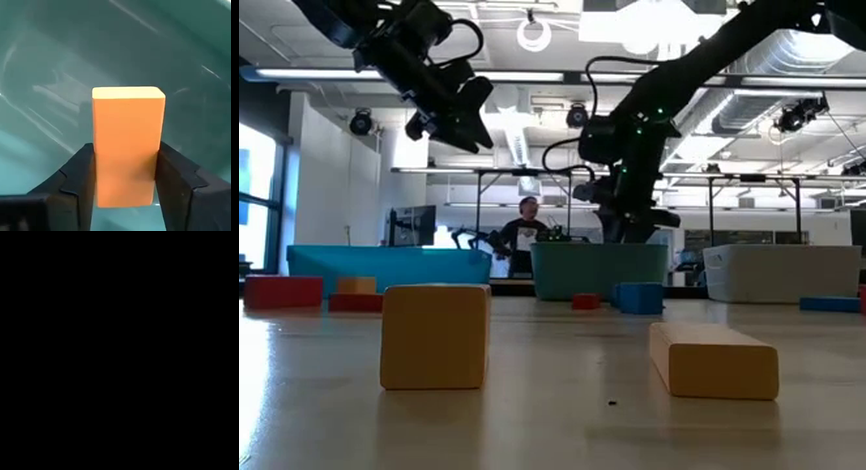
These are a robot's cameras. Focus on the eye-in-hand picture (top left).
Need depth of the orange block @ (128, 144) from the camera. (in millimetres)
In this image, the depth of the orange block @ (128, 144) is roughly 95 mm.
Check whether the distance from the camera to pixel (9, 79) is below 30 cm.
Yep.
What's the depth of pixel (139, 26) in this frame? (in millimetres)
The estimated depth of pixel (139, 26) from the camera is 154 mm.
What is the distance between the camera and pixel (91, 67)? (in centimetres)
The distance from the camera to pixel (91, 67) is 15.9 cm.
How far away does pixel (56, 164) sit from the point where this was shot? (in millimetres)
Looking through the camera, pixel (56, 164) is about 154 mm away.
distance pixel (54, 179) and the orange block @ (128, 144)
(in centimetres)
Going straight from pixel (54, 179) to the orange block @ (128, 144) covers 3.9 cm.
